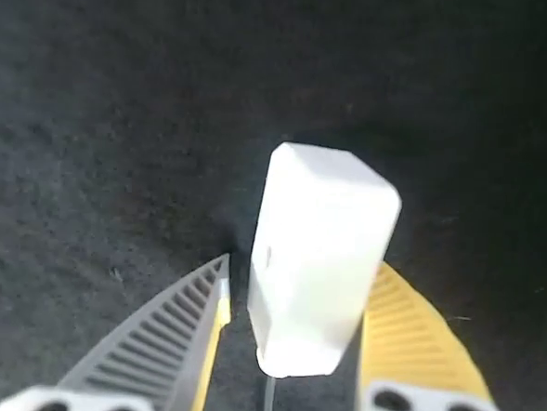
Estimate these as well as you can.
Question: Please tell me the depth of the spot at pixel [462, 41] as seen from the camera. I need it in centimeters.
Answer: 9.7

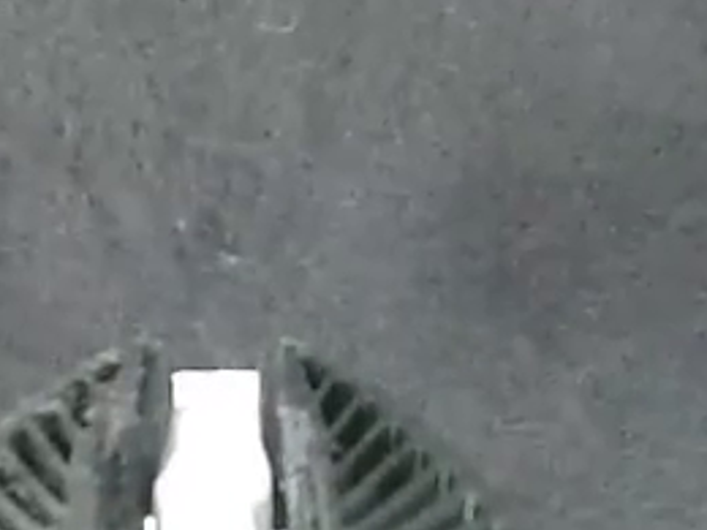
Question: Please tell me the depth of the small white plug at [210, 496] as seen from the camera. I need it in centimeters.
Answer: 11.8

